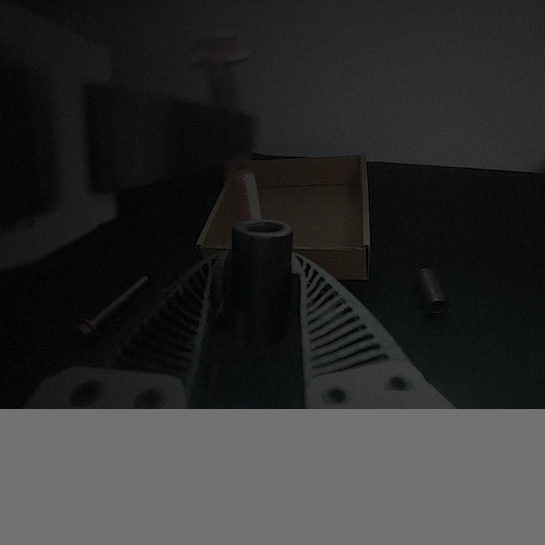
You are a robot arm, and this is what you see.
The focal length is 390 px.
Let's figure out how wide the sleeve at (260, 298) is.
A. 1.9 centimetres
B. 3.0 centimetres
A.

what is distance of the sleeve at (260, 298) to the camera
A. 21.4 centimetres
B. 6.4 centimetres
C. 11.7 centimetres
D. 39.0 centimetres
C.

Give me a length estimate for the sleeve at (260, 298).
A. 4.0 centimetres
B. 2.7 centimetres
A.

